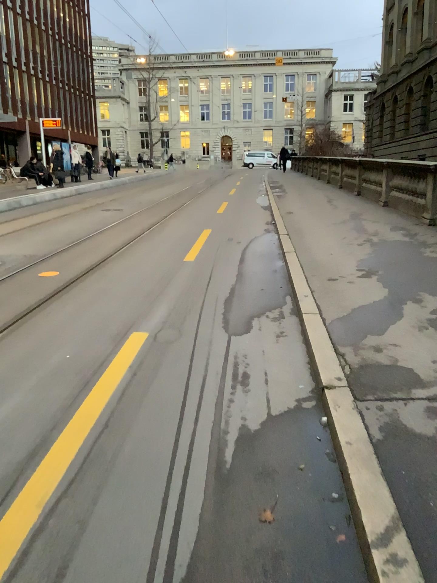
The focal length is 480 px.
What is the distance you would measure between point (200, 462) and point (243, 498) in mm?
344

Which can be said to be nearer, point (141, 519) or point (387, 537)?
point (387, 537)

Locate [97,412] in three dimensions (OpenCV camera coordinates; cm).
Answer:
(-72, 76, 291)

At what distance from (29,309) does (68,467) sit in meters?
2.88

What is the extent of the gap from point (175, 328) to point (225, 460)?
199 centimetres

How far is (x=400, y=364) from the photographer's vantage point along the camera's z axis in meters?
3.22

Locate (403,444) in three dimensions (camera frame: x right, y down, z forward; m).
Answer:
(0.90, 0.77, 2.35)

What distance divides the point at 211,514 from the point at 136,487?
39cm

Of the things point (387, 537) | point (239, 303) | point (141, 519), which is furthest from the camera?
point (239, 303)

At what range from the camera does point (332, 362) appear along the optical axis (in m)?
3.33

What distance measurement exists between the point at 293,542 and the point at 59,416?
1587 mm

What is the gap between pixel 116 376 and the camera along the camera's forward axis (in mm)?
3383

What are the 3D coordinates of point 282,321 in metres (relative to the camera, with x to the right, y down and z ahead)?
(0.59, 0.33, 4.39)

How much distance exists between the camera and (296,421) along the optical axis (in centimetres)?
275

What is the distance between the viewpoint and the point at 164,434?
266 cm

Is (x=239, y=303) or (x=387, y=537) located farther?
(x=239, y=303)

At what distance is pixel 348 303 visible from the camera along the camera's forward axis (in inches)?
177

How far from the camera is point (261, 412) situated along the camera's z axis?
2.87 metres

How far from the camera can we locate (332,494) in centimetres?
214

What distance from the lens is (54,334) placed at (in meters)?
4.20

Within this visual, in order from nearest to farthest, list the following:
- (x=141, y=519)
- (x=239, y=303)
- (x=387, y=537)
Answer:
(x=387, y=537) < (x=141, y=519) < (x=239, y=303)

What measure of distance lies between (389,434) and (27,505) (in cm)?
174
